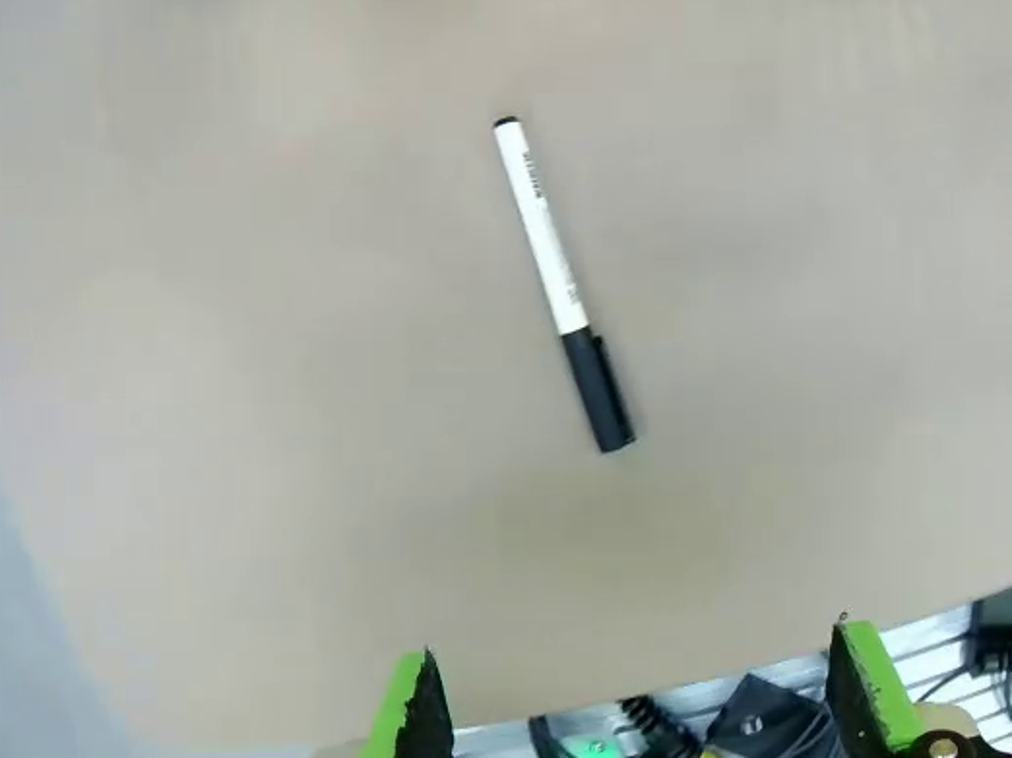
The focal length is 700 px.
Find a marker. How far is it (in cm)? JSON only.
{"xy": [561, 289], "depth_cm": 26.9}
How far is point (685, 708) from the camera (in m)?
0.482
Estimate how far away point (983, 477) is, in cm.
27.7
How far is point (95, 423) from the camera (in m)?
0.311
